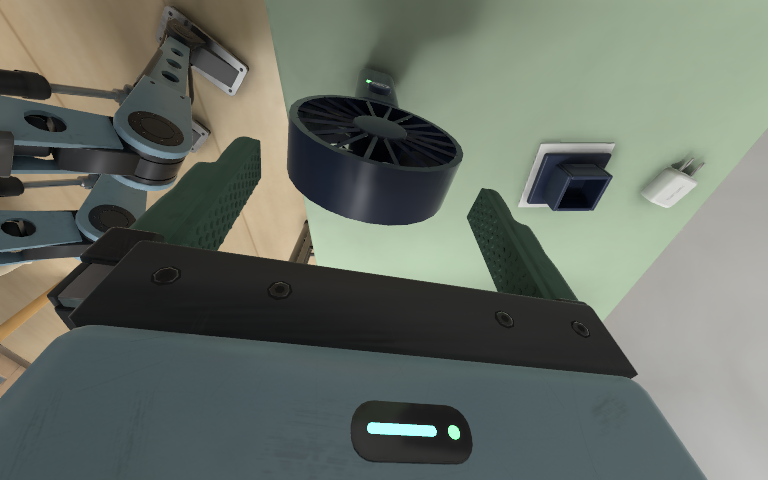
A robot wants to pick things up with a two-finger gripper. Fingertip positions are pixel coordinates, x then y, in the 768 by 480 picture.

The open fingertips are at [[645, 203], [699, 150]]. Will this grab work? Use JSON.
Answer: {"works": true}

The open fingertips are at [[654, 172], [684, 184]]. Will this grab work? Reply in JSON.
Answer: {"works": true}

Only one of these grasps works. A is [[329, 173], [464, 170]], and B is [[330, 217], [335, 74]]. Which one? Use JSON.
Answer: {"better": "B", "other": "finger_hits_object"}

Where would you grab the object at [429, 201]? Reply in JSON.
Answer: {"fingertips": [[357, 80], [359, 223]]}

